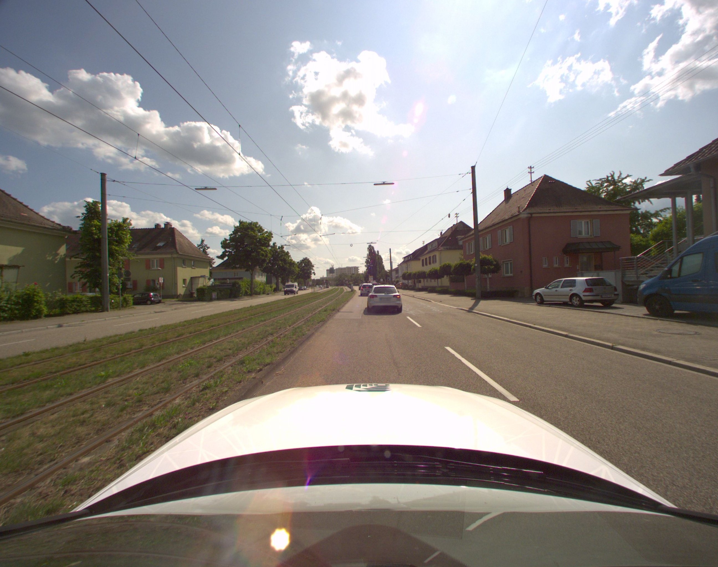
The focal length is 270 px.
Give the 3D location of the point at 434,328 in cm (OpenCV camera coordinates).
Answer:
(239, 154, 909)

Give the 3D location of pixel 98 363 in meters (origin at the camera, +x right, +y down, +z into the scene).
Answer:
(-5.62, 1.71, 5.69)

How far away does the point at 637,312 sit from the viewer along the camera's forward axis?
1004 centimetres

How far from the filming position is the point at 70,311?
18529 millimetres

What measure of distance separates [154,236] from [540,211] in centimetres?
4869

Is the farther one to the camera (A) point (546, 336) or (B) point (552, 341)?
(A) point (546, 336)

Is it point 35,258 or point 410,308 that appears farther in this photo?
point 35,258

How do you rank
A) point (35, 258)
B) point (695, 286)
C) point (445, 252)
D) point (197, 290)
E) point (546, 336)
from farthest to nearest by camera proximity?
point (445, 252), point (197, 290), point (35, 258), point (695, 286), point (546, 336)

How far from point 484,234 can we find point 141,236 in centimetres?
4725

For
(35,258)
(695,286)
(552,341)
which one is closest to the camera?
(552,341)

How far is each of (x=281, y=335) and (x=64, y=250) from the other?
2653 cm

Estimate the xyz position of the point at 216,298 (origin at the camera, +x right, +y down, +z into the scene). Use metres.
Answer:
(-20.14, 2.29, 36.59)

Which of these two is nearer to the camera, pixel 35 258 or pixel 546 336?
pixel 546 336

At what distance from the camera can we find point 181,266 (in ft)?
126

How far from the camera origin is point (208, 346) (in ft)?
22.9

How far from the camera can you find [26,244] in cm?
1956

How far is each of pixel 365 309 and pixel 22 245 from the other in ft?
82.7

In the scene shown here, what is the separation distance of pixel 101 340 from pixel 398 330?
8991mm

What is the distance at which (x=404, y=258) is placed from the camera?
78525 millimetres

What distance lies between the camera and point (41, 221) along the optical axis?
20750mm

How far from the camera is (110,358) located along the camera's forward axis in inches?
243

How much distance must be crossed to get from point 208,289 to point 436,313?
3212 cm

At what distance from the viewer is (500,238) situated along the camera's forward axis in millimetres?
25152
